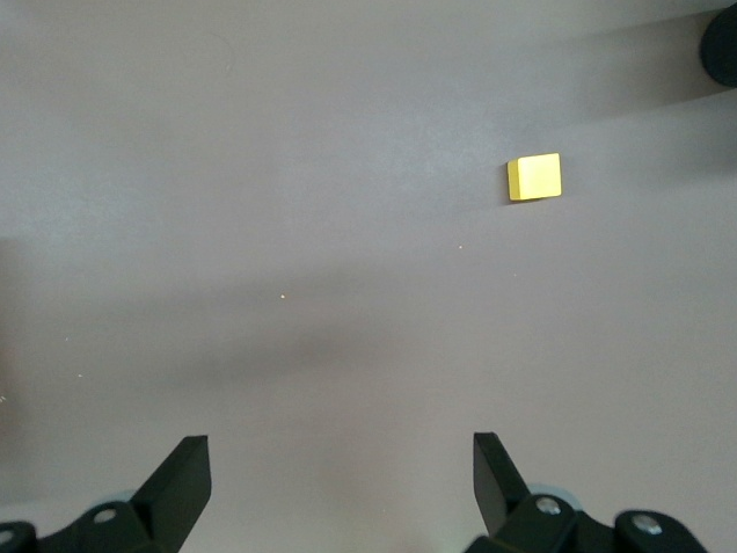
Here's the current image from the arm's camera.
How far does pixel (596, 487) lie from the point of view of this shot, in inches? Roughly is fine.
25 inches
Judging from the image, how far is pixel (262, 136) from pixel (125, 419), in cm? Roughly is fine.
45 centimeters
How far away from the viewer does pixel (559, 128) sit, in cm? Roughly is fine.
57 centimeters
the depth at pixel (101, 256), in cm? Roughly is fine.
61 centimeters
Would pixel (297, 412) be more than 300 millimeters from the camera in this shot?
Yes
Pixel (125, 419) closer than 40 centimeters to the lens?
No
